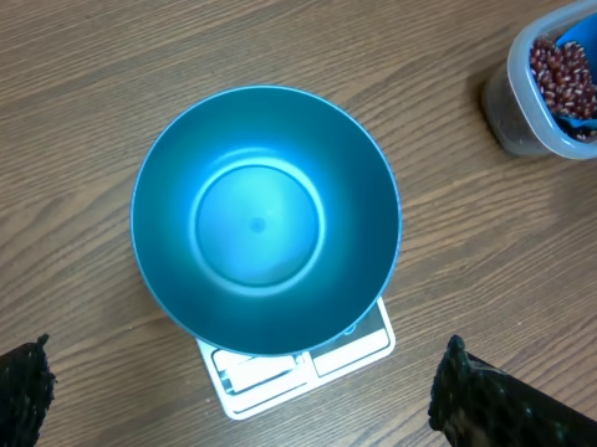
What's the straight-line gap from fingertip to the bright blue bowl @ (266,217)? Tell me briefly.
Something like 22.0 centimetres.
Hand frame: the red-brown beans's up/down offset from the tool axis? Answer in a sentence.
The red-brown beans are 3.8 centimetres up.
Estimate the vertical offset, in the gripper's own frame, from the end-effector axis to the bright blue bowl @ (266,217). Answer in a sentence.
The gripper should go 6.0 centimetres down.
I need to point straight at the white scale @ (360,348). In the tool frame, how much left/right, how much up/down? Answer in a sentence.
It's 9.2 centimetres right and 16.6 centimetres down in the gripper's frame.
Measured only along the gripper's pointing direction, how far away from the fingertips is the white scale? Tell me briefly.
18.3 centimetres or so.
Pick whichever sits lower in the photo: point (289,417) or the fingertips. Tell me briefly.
In the photo, point (289,417) appears lower than the fingertips.
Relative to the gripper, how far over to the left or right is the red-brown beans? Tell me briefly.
Something like 24.9 centimetres right.
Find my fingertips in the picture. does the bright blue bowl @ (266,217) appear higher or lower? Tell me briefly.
The bright blue bowl @ (266,217) is higher in the picture.
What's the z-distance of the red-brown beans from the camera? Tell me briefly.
31.7 centimetres.
